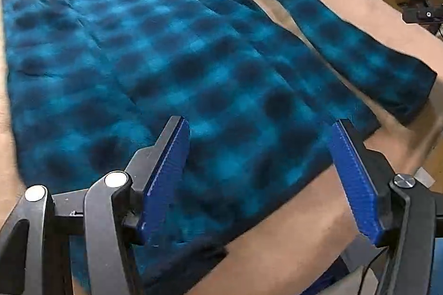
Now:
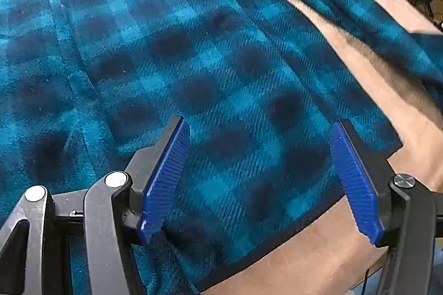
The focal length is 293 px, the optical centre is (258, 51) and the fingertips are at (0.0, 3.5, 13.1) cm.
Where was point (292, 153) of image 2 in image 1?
[287, 136]
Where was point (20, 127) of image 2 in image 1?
[81, 137]
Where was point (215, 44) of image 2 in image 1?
[221, 64]
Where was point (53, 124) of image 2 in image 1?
[108, 132]
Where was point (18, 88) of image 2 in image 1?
[76, 110]
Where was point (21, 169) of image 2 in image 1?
[87, 165]
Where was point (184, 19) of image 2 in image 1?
[196, 48]
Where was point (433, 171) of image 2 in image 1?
[413, 144]
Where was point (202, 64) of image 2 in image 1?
[213, 80]
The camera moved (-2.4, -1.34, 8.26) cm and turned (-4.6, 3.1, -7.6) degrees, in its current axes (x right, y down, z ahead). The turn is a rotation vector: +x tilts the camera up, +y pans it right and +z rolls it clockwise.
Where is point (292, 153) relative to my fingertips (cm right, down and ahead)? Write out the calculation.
Same point in image 1: (287, 136)
Lens distortion: small
Corrected for the turn = (287, 136) rotated by (4.6, -3.1, 7.6) degrees = (261, 113)
Disparity in y = 113 − 153 = -40 px
Pixels from centre = 113 − 51 = 62 px
Depth = (focal length × move down − pixels from centre × move ahead) / disparity = (293 × (-1.34) − 62 × 8.26) / (-40) = (-392.62 − 512.12) / (-40) = -904.74 / (-40) = 22.6 cm
Right of the camera ≈ 2.8 cm
Down from the camera ≈ 8.3 cm
From the fingertips = (right, down, depth) − fingertips = (2.8, 8.3, 22.6) − (0.0, 3.5, 13.1) = (2.8, 4.8, 9.5) cm
Between the fingers? no
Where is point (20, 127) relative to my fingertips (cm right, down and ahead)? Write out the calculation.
Same point in image 1: (81, 137)
Lens distortion: too large to triangulate
Estimated depth ≈ 14.7 cm
Right of the camera ≈ -16.5 cm
Down from the camera ≈ 5.2 cm
From the fingertips = (right, down, depth) − fingertips = (-16.5, 5.2, 14.7) − (0.0, 3.5, 13.1) = (-16.5, 1.7, 1.6) cm
Between the fingers? no
